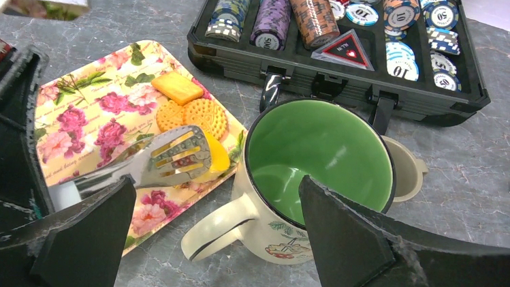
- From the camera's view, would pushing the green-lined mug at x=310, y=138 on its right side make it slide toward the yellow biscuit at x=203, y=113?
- yes
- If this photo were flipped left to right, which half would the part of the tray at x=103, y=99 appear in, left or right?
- right
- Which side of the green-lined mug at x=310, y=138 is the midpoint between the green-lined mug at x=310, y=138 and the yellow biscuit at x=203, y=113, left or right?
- left
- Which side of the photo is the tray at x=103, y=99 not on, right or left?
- right
